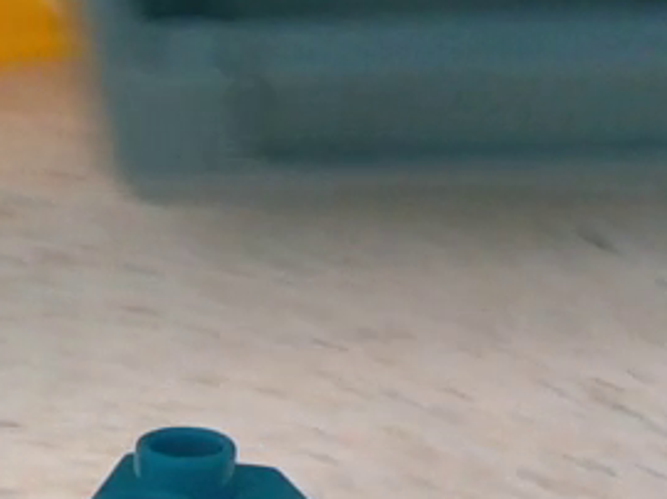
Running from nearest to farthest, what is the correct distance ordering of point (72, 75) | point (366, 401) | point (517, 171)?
point (517, 171)
point (366, 401)
point (72, 75)

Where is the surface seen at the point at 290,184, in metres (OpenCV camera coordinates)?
(-0.009, -0.013, 0.197)

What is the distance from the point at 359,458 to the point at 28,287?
0.307ft

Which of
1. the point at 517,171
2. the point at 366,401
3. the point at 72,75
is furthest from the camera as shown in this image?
the point at 72,75

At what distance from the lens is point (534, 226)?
23.2 cm

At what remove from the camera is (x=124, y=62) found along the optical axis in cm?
18.0

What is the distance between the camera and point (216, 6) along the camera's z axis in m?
0.242

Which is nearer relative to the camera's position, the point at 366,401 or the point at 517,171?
the point at 517,171

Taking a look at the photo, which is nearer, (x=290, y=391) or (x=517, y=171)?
(x=517, y=171)

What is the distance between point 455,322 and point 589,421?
3.8 cm

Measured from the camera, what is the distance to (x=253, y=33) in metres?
0.182

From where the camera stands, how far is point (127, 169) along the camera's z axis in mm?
196

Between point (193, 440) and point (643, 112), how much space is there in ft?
0.393

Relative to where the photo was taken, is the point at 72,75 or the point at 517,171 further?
the point at 72,75

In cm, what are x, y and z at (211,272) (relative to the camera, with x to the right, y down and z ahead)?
(-3.0, 0.6, 23.8)

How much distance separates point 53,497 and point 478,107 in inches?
5.39

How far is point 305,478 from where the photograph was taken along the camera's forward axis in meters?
0.225

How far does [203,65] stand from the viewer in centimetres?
18.1

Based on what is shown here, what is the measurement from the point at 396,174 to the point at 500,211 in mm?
48

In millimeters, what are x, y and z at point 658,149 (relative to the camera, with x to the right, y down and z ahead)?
(61, -19, 186)

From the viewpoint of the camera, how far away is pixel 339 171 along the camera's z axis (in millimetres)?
194

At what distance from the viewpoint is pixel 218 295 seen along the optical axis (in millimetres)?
237
